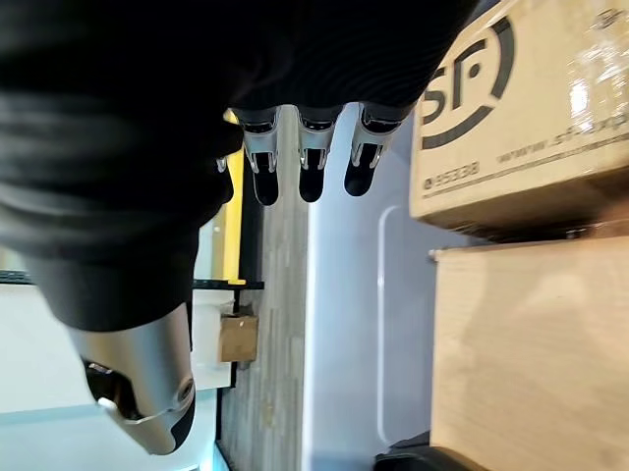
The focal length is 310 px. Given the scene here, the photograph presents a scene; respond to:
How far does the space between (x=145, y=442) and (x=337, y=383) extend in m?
0.24

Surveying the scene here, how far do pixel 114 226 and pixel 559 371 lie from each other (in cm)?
25.1

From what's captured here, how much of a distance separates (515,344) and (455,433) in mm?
91

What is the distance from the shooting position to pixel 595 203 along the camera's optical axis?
18.6cm

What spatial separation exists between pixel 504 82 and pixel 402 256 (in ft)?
0.58

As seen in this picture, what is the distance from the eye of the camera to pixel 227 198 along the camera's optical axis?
0.265ft

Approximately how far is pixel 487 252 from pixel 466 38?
0.519 ft

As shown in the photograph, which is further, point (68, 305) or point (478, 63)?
point (478, 63)

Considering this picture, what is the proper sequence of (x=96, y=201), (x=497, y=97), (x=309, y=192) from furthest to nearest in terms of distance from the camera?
(x=497, y=97) → (x=309, y=192) → (x=96, y=201)

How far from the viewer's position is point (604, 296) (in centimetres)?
17.7

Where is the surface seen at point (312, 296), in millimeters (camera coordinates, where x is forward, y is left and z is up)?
(299, -11, -45)

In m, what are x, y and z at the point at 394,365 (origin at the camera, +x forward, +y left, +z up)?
(0.326, -0.099, -0.121)

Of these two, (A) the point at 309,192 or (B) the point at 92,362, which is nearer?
(B) the point at 92,362

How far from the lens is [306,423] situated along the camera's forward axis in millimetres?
297

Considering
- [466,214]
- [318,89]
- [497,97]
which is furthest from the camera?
[466,214]

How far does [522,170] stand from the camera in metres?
0.19

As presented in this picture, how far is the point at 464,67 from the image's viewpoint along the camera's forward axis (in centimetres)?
22.6

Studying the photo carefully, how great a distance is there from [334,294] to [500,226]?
0.15 metres

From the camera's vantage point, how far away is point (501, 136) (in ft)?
0.65

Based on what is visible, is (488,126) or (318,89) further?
(488,126)

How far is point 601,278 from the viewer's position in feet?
0.59

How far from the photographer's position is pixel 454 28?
0.234 feet

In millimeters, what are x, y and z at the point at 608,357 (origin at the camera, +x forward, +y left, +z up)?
(173, -174, -61)
